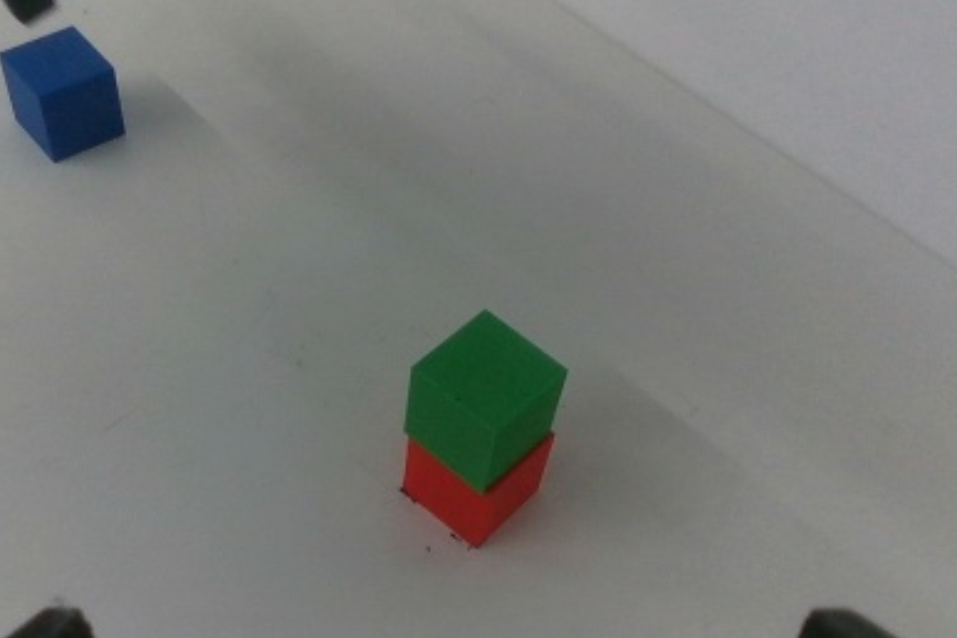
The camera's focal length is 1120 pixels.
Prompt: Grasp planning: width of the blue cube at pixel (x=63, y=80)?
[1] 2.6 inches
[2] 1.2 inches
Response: 1

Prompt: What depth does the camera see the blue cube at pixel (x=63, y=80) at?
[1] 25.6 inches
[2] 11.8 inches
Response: 1

